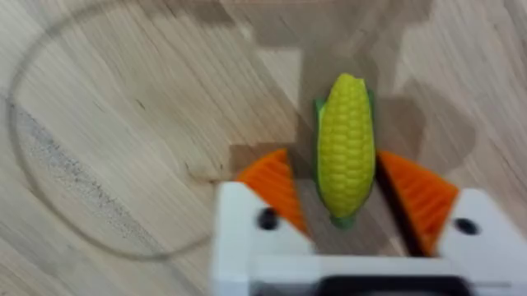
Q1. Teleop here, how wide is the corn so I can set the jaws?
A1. 3.3 centimeters

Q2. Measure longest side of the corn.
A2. 9.5 centimeters

